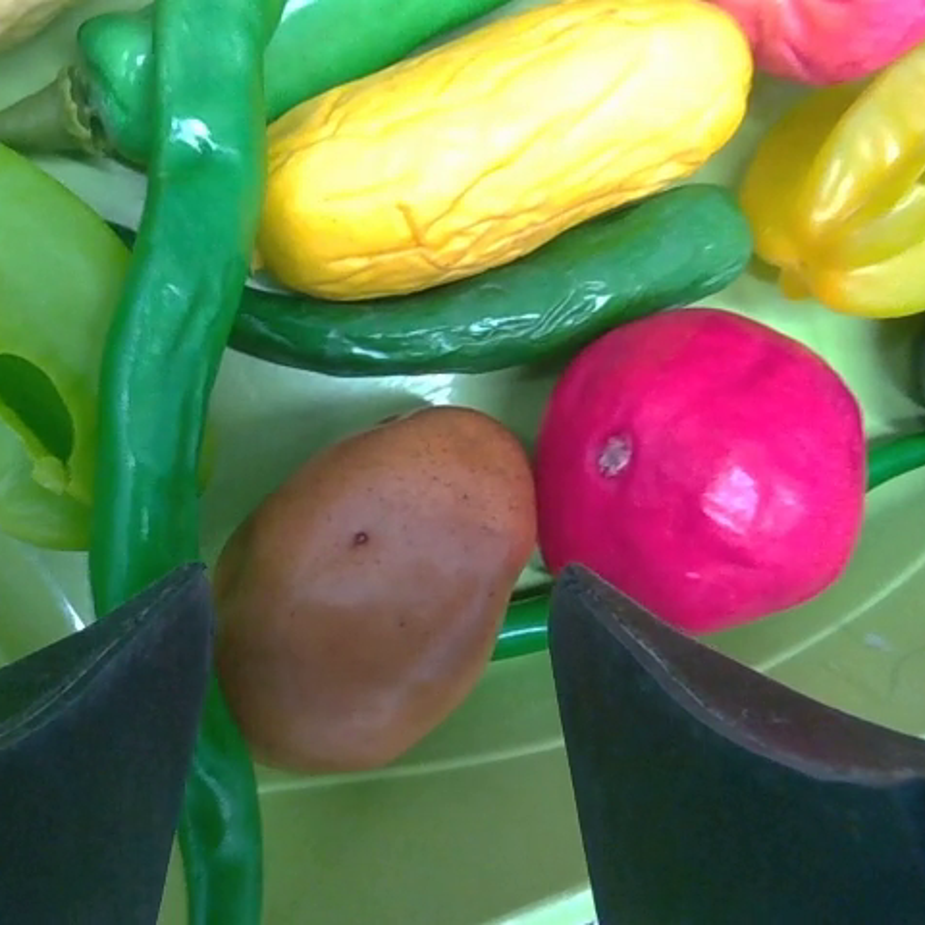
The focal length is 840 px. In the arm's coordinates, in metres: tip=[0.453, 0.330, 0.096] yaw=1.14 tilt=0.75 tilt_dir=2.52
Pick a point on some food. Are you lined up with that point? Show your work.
Food: at (372, 559)
Spot straight below the gripper: (369, 565)
Error right in the image ~ 0.000 m
Error up in the image ~ 0.001 m
Image right, in the arm's axes = (cos(yaw), sin(yaw)) = (cos(1.14), sin(1.14)) = (0.418, 0.909)
Image up, in the arm's axes = (-sin(yaw), cos(yaw)) = (-0.909, 0.418)
Move = error right * image right + error up * image up = 0.000 * (0.418, 0.909) + 0.001 * (-0.909, 0.418) = (-0.001, 0.000) m
Goal = tip + move = (0.453, 0.330) + (-0.001, 0.000) = (0.452, 0.330) m
Distance to move = sqrt((-0.001)**2 + 0.000**2) = 0.001 m
Lined up (within 0.02 m)? 0.001 < 0.02, so yes
